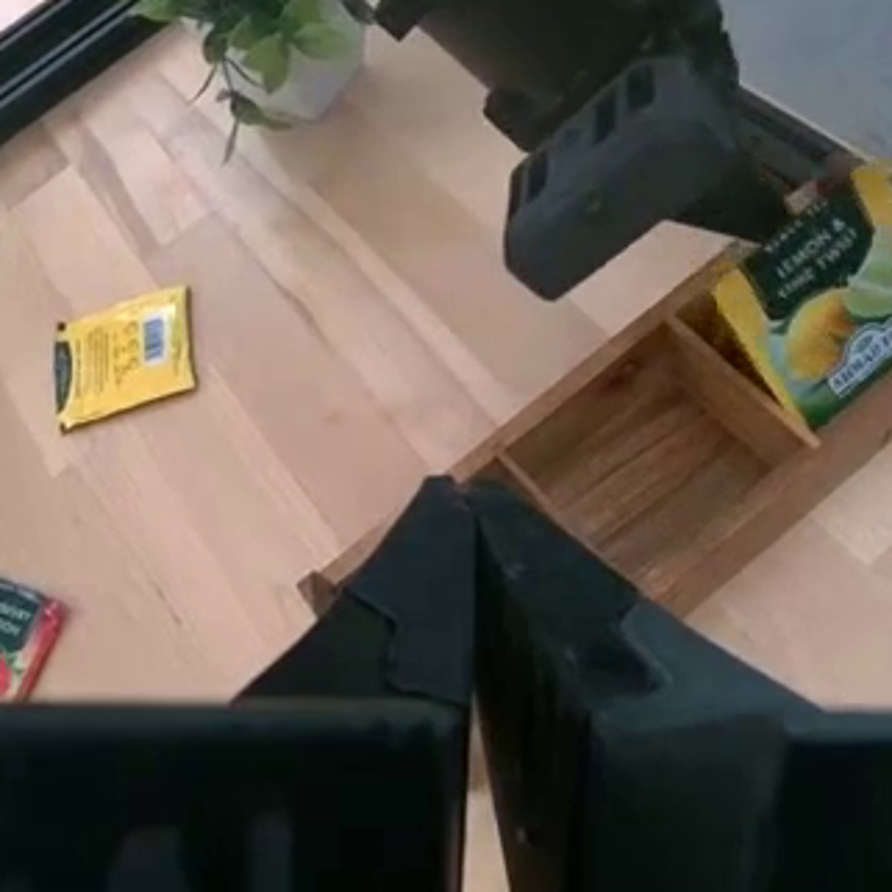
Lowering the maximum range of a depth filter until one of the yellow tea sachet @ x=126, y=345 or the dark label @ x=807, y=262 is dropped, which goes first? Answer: the yellow tea sachet
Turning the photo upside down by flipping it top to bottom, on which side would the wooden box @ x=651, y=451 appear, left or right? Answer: right
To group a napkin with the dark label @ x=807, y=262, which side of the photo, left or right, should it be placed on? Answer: right
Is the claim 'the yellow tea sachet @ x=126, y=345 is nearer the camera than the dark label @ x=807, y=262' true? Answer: no
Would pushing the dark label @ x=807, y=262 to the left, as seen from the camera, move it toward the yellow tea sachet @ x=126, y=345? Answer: yes
